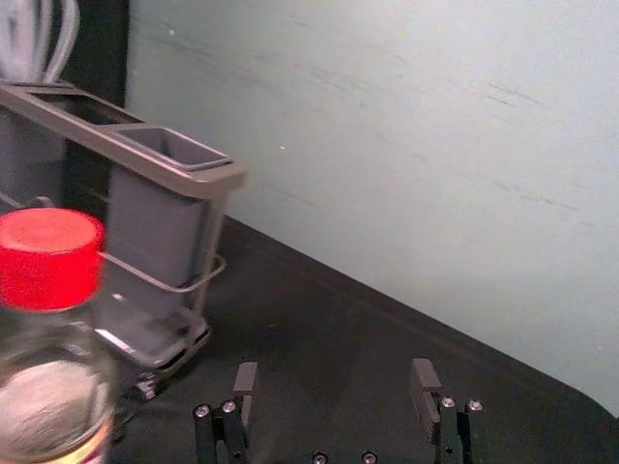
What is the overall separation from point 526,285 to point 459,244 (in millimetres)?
143

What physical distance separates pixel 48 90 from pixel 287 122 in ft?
1.79

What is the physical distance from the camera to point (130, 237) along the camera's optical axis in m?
0.26

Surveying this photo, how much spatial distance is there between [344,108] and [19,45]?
1.779ft

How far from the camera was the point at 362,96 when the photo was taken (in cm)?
71.4

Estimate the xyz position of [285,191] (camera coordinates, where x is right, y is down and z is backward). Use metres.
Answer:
(-0.050, -0.090, -0.837)

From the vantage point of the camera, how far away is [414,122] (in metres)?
0.69

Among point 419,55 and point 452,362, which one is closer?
point 452,362

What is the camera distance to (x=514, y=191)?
668mm

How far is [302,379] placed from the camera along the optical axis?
0.33 metres

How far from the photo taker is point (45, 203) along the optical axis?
259 millimetres

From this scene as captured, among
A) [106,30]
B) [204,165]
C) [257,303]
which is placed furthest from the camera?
[106,30]

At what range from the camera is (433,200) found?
72.5 cm

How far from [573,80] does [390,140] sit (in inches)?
11.67

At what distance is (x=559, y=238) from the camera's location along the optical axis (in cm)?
66.4

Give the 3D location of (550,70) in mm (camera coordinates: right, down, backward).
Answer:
(381, -257, -594)

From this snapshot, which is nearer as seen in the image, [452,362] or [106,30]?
[452,362]

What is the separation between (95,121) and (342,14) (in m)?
0.54

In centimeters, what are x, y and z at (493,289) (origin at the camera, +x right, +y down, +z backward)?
(35.9, 11.0, -73.5)

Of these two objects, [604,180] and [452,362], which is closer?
[452,362]

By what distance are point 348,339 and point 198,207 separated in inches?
8.61

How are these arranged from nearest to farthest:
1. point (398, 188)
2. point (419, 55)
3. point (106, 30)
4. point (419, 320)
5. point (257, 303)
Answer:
point (257, 303) < point (419, 320) < point (419, 55) < point (398, 188) < point (106, 30)

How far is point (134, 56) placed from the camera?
870 mm
